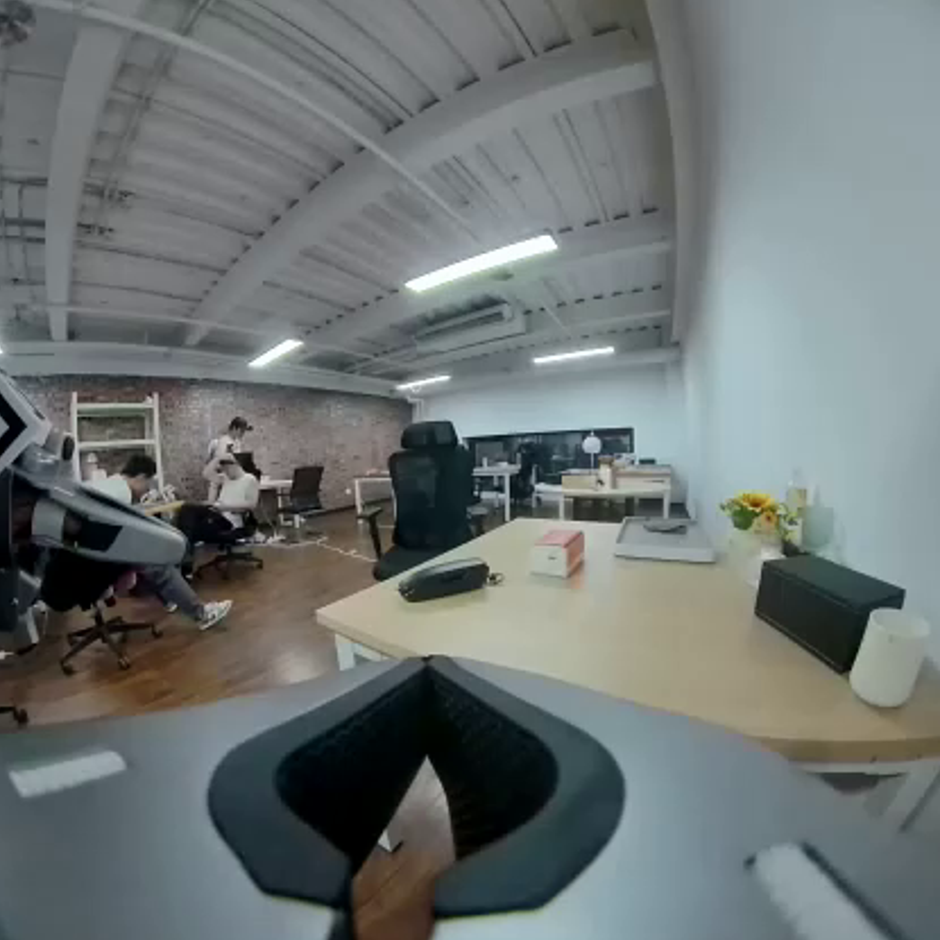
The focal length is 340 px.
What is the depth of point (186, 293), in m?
2.880
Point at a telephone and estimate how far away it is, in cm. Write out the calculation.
Pixel: (447, 583)
Opposite edges: (399, 590), (490, 570)
Apparent size = sqrt((490 - 399)^2 + (590 - 570)^2) = 93 px
Actual size: about 19.1 cm
Depth = focal length * actual size / apparent size = 340 * 19.1 / 93 = 69.8 cm
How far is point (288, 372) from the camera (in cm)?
511.5
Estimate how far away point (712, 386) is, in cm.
213.0
